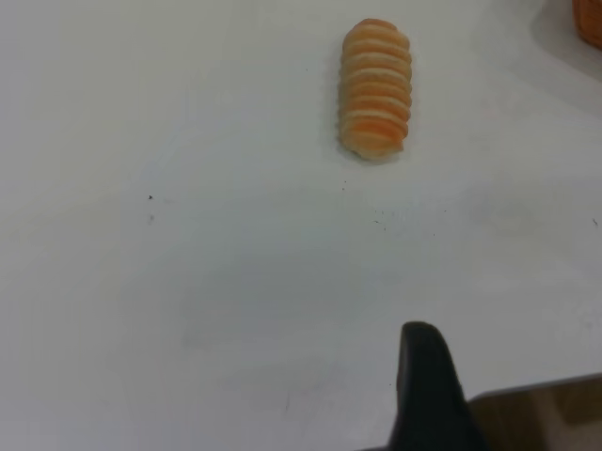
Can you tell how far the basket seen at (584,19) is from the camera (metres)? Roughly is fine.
0.55 metres or so.
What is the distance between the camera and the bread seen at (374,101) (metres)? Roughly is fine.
It's roughly 0.49 metres from the lens.
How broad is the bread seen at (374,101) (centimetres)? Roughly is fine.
6 centimetres
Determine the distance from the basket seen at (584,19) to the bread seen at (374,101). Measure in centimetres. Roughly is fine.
The distance is about 23 centimetres.
